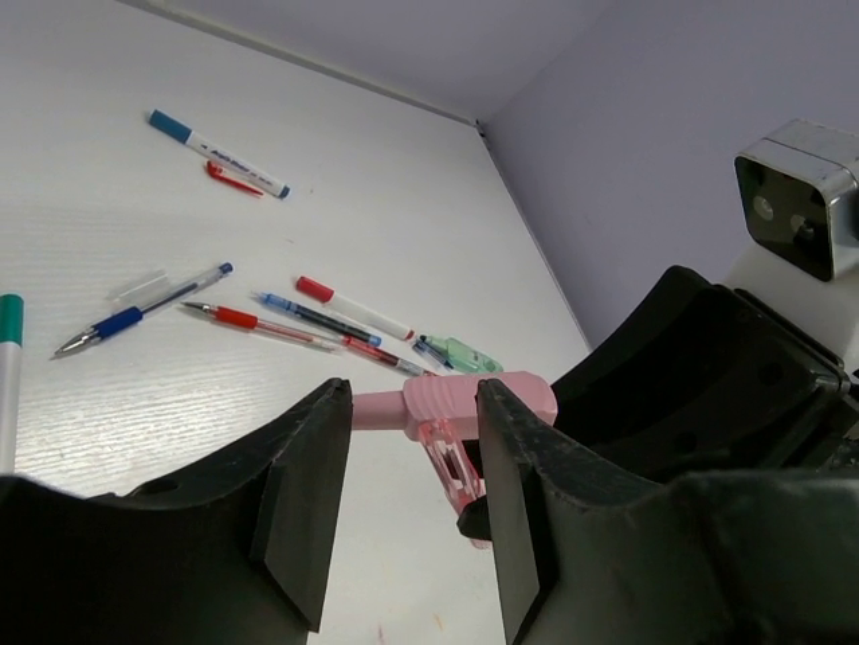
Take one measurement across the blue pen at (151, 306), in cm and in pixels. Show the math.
Real size ≈ 13.4 cm
Edges: (55, 352), (232, 268)
Apparent size = √((232 - 55)² + (352 - 268)²) = 196 px
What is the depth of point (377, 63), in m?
0.700
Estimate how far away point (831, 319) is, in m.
0.167
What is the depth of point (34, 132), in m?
0.347
